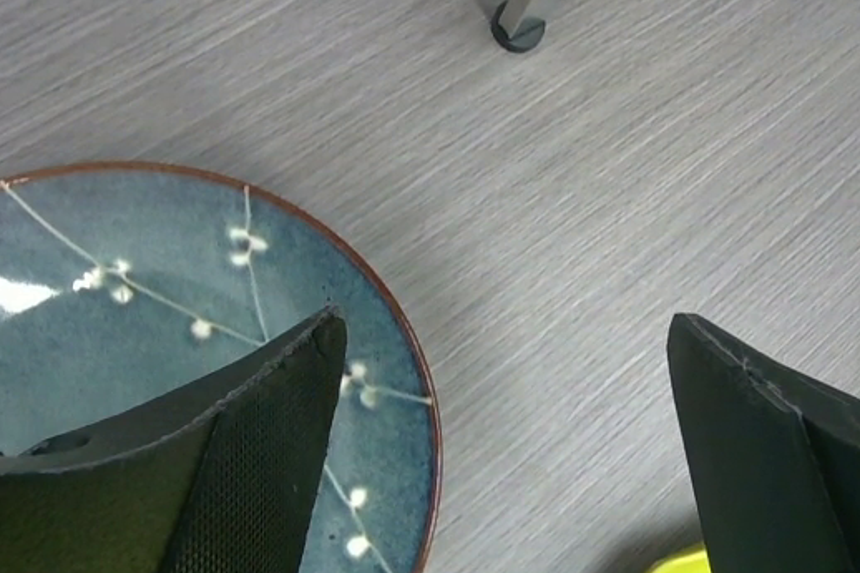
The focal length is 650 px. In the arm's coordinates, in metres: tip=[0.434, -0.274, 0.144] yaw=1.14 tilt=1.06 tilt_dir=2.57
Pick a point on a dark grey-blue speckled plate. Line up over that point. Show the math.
Dark grey-blue speckled plate: at (143, 276)
Going straight down, the gripper lands at: (444, 334)
Error right in the image ≈ -0.111 m
Error up in the image ≈ 0.021 m
Image right, in the arm's axes = (cos(yaw), sin(yaw)) = (cos(1.14), sin(1.14)) = (0.418, 0.909)
Image up, in the arm's axes = (-sin(yaw), cos(yaw)) = (-0.909, 0.418)
Move = error right × image right + error up × image up = -0.111 × (0.418, 0.909) + 0.021 × (-0.909, 0.418) = (-0.065, -0.092) m
Target = tip + move = (0.434, -0.274) + (-0.065, -0.092) = (0.369, -0.366) m
Distance to move = √((-0.065)² + (-0.092)²) = 0.113 m
Already lined up (within 0.02 m)? 0.113 ≥ 0.02, so no
